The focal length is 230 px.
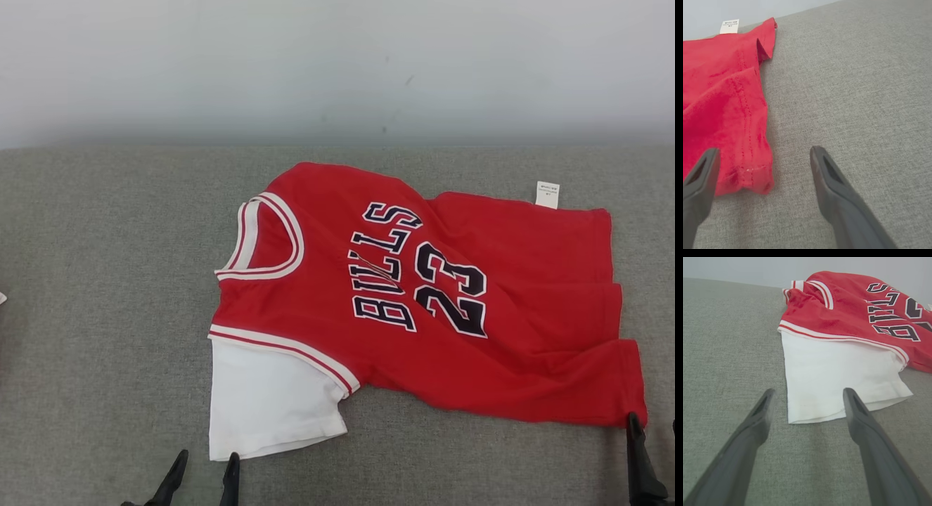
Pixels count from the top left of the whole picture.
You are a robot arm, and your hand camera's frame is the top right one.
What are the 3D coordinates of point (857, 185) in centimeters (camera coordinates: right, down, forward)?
(2.9, 3.5, 13.4)

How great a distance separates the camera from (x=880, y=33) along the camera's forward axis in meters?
0.261

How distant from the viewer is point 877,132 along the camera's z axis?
0.524 feet

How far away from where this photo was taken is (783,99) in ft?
0.633

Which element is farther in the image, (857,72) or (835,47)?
(835,47)

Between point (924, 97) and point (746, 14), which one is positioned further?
point (746, 14)

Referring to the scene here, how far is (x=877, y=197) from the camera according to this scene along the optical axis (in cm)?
12.8

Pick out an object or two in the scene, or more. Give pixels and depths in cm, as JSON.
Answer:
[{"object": "jersey", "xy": [723, 118], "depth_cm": 15.8}]

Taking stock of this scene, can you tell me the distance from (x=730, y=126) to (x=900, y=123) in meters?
0.117

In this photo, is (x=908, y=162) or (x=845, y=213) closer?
(x=845, y=213)

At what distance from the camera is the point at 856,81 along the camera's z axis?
201 mm

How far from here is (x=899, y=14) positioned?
299 mm

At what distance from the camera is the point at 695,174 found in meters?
0.085

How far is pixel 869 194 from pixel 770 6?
1.684 ft

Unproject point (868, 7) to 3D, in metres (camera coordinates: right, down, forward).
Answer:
(0.081, -0.156, 0.334)

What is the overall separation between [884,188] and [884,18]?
233mm

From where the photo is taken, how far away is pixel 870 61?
222 mm

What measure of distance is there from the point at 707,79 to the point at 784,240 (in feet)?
0.512
